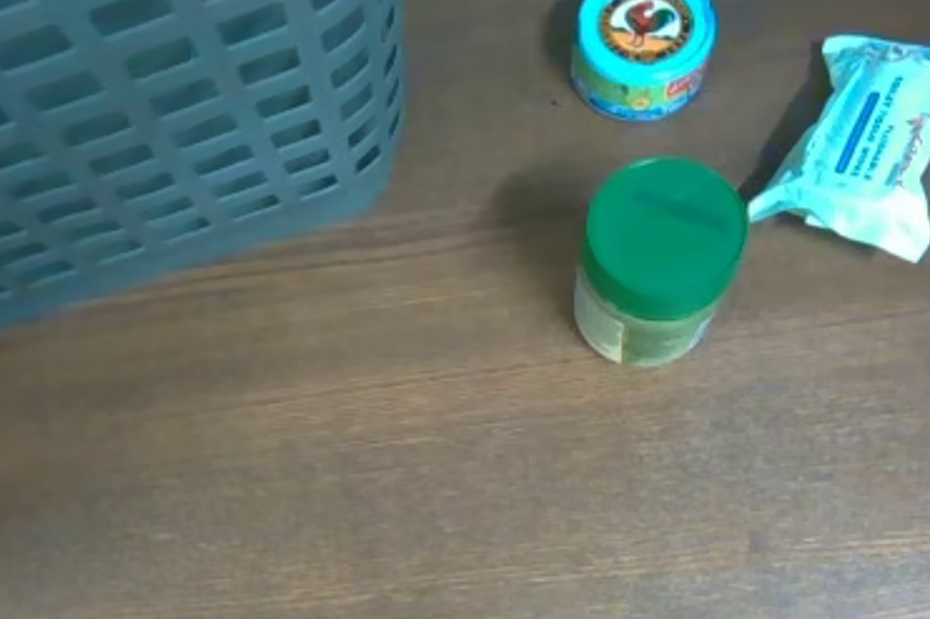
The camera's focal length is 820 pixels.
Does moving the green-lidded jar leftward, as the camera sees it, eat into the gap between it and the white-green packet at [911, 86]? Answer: no
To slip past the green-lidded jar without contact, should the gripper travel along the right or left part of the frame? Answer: left
